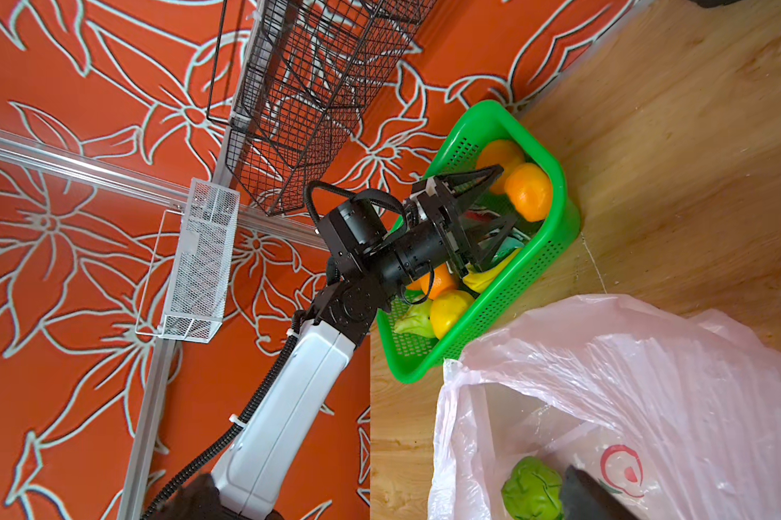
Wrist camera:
left or right from the gripper to the orange fruit at <530, 186> - Right.
the plastic bag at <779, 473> lateral displacement from the gripper axis - 6 inches to the right.
fingertip plane to the orange fruit at <530, 186> - 15 inches.
measured depth of the plastic bag - 6 inches.
